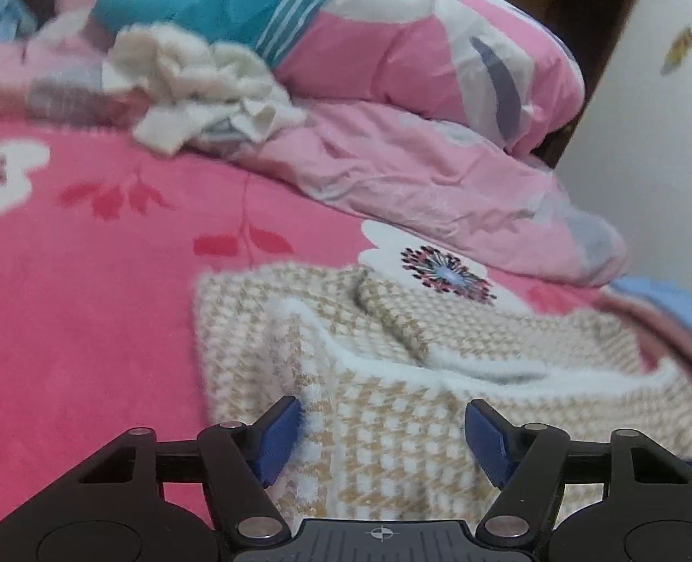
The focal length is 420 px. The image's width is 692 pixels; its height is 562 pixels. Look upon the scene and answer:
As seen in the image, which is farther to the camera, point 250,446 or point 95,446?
point 95,446

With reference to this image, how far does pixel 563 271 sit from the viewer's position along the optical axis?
654mm

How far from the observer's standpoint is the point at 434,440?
0.189 m

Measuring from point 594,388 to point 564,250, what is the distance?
1.580 ft

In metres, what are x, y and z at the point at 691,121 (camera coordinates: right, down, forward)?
(1.427, -0.715, 1.212)

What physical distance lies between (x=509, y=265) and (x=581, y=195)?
153.5 cm

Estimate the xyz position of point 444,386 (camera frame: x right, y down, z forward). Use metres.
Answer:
(0.053, 0.057, 0.217)

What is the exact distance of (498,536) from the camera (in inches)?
2.15

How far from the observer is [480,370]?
26.7 centimetres

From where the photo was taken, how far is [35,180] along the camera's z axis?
34.2 cm

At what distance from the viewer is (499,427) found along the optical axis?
0.107 meters

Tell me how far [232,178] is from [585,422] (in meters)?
0.466

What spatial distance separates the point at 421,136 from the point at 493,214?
18.7cm

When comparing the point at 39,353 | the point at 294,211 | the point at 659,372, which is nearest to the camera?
the point at 39,353

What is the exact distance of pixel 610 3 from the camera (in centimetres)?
164.0

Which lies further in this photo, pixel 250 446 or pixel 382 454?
pixel 382 454

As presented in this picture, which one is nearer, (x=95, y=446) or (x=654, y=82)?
(x=95, y=446)

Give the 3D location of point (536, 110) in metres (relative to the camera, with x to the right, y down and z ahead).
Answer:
(0.378, -0.356, 0.737)

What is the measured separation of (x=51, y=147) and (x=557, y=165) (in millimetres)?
2212

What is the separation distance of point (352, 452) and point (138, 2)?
0.797 m

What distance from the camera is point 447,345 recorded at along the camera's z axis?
28.0 centimetres

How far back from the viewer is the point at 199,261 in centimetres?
33.2

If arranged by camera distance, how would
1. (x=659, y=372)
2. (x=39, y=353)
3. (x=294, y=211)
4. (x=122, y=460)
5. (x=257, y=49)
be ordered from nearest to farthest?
1. (x=122, y=460)
2. (x=39, y=353)
3. (x=659, y=372)
4. (x=294, y=211)
5. (x=257, y=49)
